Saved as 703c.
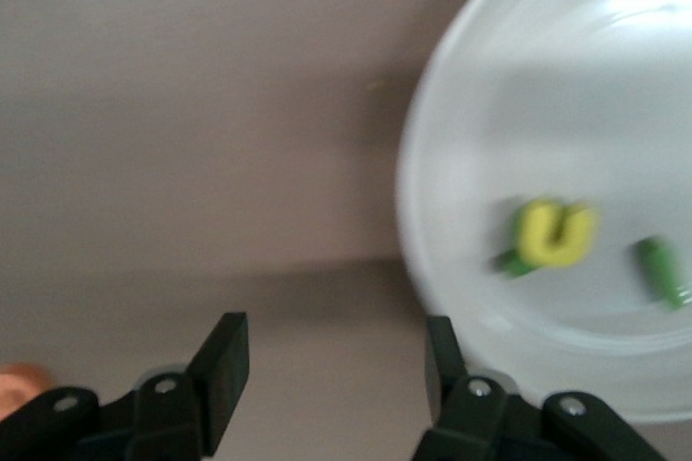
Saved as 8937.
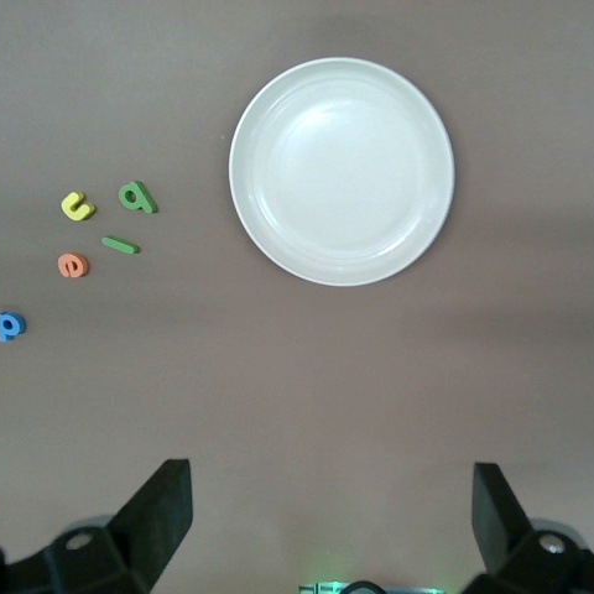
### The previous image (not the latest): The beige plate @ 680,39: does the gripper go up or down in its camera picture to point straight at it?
Up

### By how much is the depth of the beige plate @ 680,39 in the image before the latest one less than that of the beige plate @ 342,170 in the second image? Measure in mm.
261 mm

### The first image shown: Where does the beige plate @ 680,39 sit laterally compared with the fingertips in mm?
Right by 125 mm

